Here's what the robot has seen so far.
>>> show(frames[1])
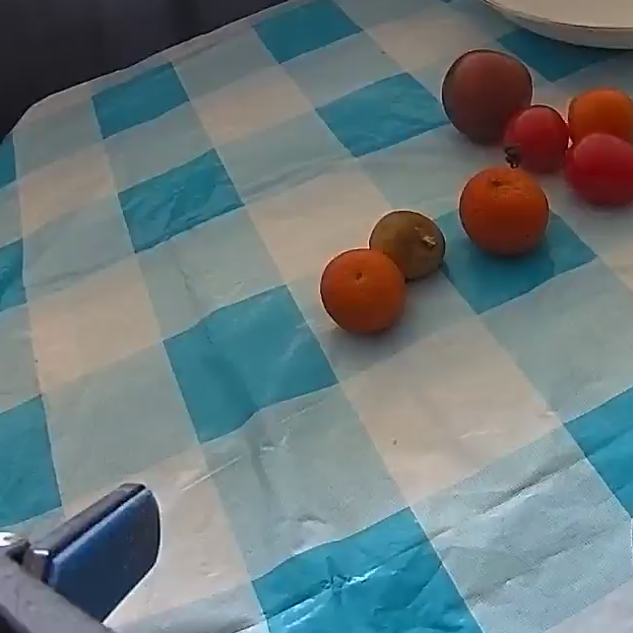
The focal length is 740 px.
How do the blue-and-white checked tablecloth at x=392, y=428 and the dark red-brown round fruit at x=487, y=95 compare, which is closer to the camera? The blue-and-white checked tablecloth.
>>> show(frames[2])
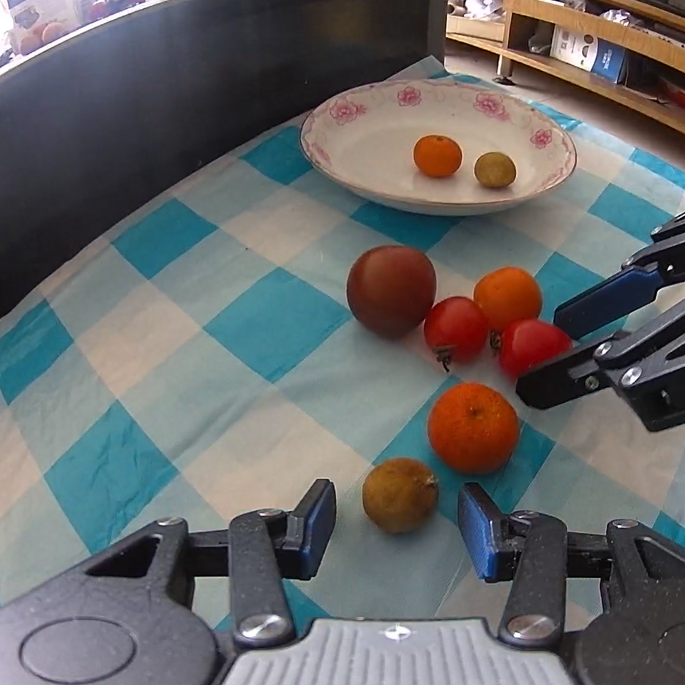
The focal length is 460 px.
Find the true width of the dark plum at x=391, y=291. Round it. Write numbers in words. Four centimetres.
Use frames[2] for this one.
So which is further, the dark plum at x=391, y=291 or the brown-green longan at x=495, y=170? The brown-green longan.
